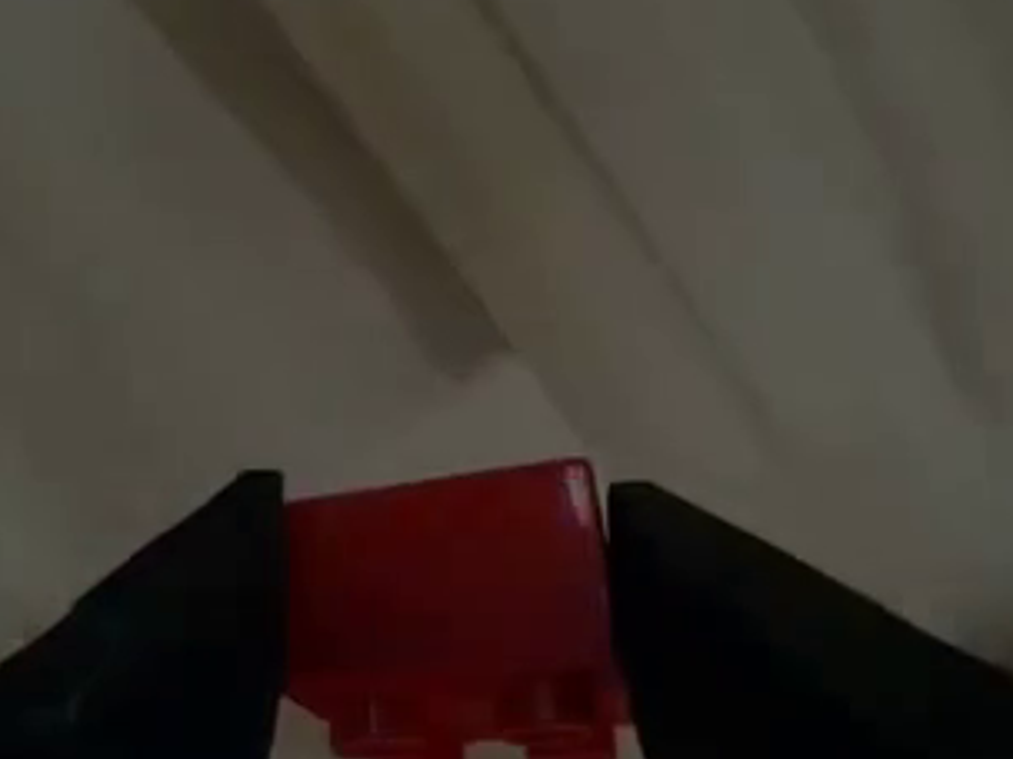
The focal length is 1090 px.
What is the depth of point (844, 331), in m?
0.174
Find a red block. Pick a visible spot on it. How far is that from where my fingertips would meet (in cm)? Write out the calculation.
Where the fingertips would meet: at (457, 523), depth ≈ 10.9 cm
Red block: at (451, 594), depth ≈ 9.7 cm
Forward = object depth - fingertip depth = 9.7 - 10.9 = -1.2 cm
Right of the fingertips ≈ -0.2 cm
Down from the fingertips ≈ 0.4 cm
Distance = √(forward² + right² + down²) = √((-1.2)² + (-0.2)² + 0.4²) = 1.3 cm
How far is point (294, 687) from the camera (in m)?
0.098
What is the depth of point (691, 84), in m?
0.159
